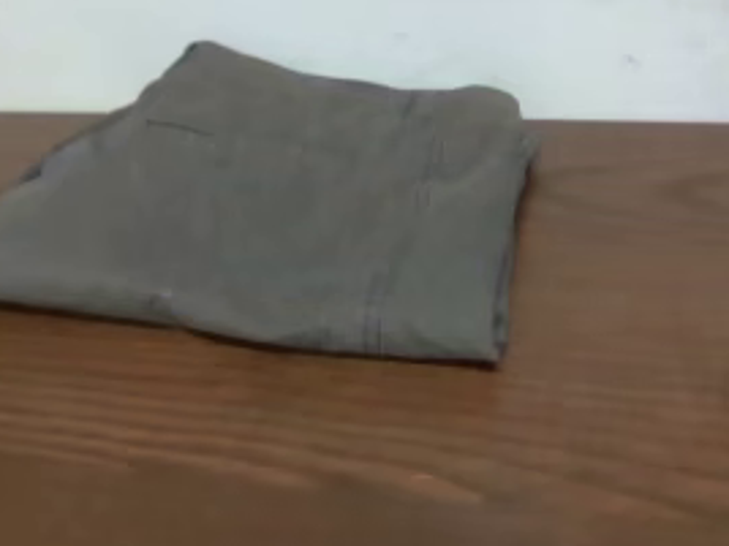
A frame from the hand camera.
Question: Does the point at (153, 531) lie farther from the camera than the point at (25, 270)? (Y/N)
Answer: N

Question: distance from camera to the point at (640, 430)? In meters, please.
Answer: Roughly 0.344 metres

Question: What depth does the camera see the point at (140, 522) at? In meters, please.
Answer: Roughly 0.326 metres

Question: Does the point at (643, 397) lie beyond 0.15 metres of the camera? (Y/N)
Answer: Y

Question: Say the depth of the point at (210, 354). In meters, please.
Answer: Roughly 0.409 metres

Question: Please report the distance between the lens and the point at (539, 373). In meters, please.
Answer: Roughly 0.379 metres

